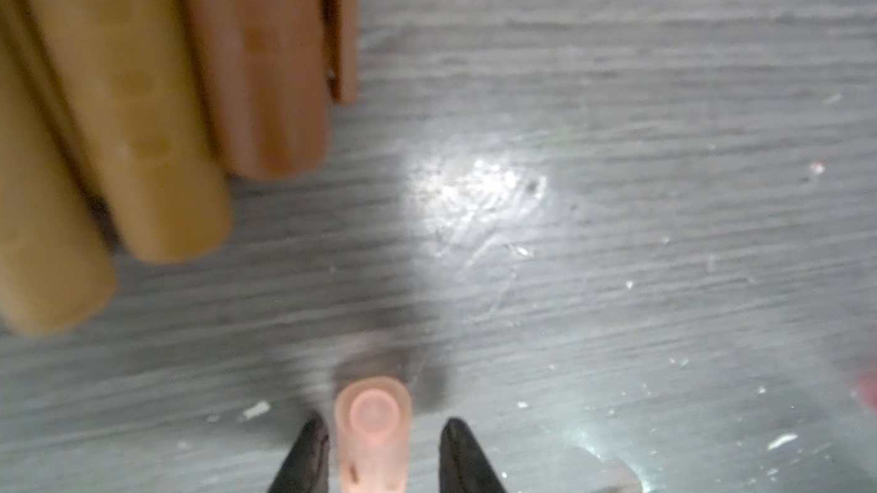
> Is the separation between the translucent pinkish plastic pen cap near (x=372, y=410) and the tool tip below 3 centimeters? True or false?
true
